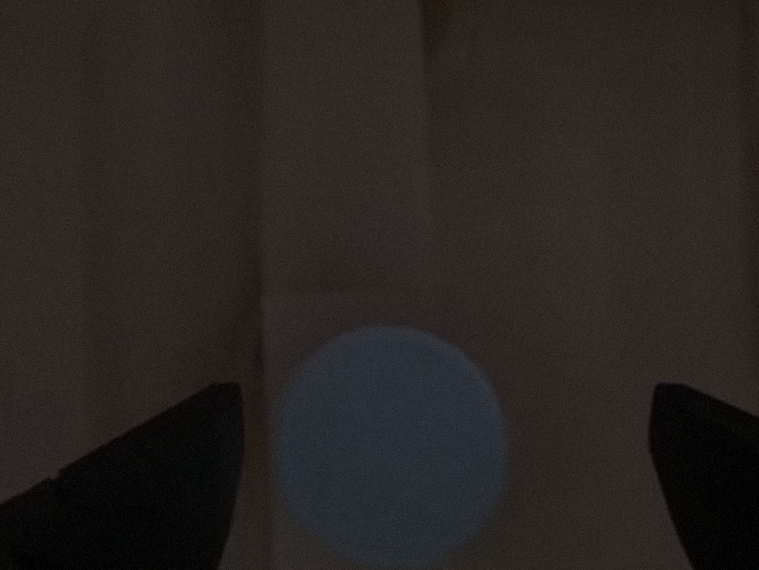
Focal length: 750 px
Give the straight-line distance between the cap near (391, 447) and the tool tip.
1.4 centimeters.
